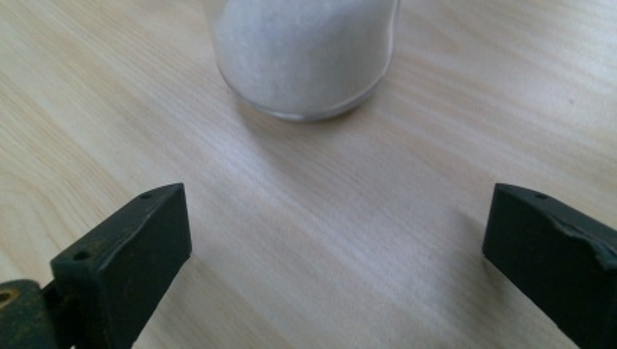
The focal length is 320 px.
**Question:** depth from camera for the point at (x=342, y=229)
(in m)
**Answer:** That's 0.136 m.

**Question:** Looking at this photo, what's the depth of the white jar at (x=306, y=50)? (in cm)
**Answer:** It's about 11.8 cm away.

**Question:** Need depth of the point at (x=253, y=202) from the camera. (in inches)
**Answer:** Estimated at 5.6 in.

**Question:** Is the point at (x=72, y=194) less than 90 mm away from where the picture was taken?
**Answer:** nope

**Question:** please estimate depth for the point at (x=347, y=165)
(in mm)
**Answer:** Somewhere near 150 mm.

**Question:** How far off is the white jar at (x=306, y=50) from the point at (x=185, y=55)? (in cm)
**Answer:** Approximately 10.2 cm.

